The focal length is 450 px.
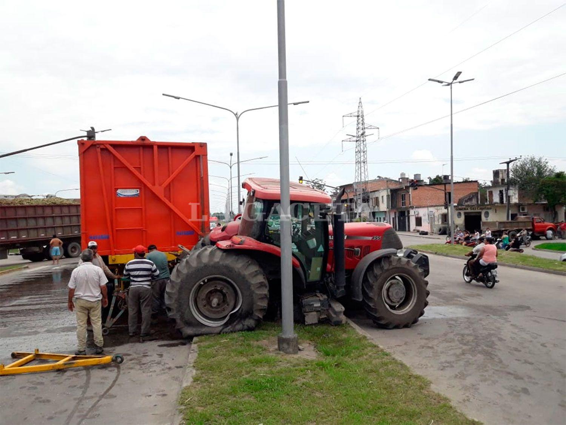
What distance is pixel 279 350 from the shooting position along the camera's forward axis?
20.6ft

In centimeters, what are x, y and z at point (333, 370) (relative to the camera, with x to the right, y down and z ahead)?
(62, 192, 544)

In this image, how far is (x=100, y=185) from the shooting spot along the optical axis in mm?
8703

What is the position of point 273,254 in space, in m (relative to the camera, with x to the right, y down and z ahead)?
(-0.16, 0.71, 7.53)

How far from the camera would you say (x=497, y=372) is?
5773 mm

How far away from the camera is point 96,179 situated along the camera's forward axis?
28.5ft

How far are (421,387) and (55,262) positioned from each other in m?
23.6

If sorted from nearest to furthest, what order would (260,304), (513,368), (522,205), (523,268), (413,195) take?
(513,368)
(260,304)
(523,268)
(522,205)
(413,195)

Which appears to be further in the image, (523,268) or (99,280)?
(523,268)

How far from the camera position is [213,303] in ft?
24.1

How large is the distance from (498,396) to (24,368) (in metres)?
5.85

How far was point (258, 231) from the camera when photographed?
7680 mm

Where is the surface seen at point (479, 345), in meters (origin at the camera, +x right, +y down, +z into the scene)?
(3.06, 2.07, 6.96)

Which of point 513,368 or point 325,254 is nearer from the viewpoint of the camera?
point 513,368

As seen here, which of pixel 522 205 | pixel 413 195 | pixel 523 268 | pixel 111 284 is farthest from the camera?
pixel 413 195

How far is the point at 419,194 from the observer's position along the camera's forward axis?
63000mm

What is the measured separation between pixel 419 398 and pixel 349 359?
134 cm

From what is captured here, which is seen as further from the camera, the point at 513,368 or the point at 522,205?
the point at 522,205

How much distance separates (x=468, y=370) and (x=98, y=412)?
178 inches

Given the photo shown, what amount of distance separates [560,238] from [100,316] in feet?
132

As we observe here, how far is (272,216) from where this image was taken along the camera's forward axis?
766 cm

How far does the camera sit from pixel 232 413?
4.36m

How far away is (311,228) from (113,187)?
3992 millimetres
